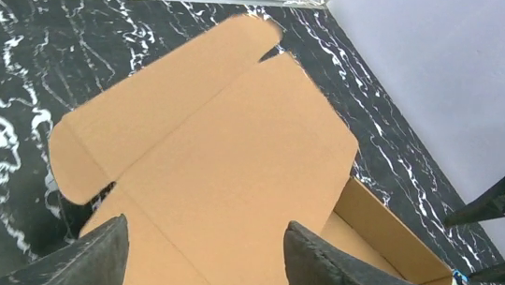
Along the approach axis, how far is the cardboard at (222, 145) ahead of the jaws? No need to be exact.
15cm
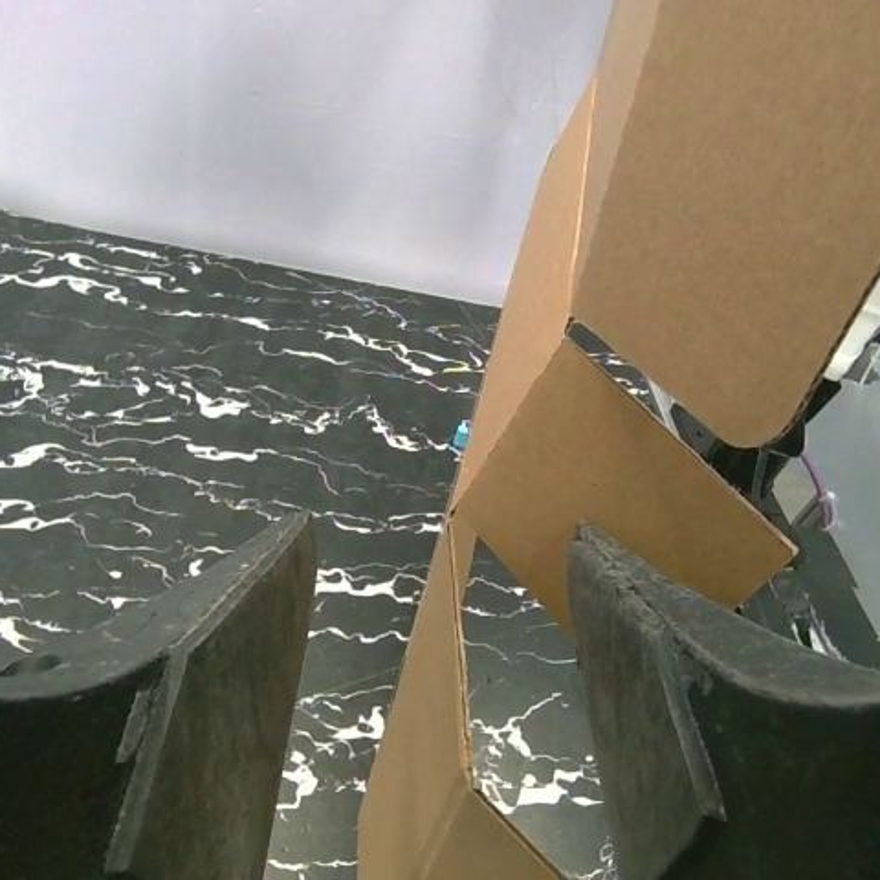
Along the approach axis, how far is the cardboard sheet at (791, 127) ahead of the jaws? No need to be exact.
2cm
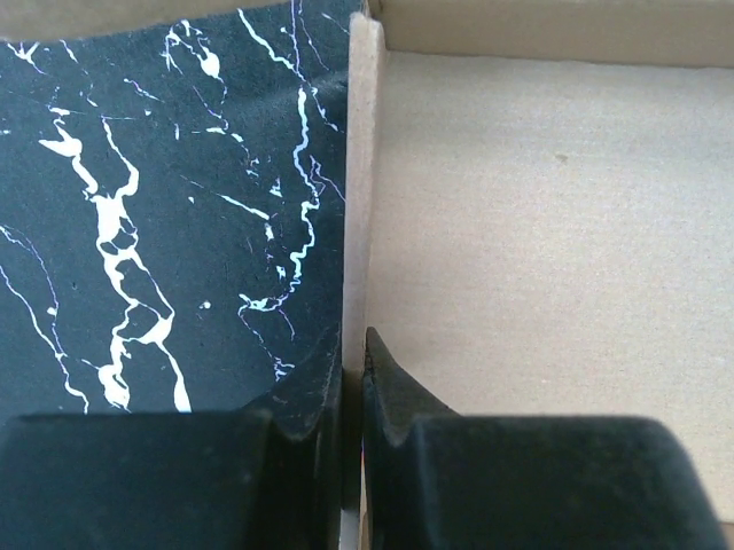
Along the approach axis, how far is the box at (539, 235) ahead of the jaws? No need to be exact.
2cm
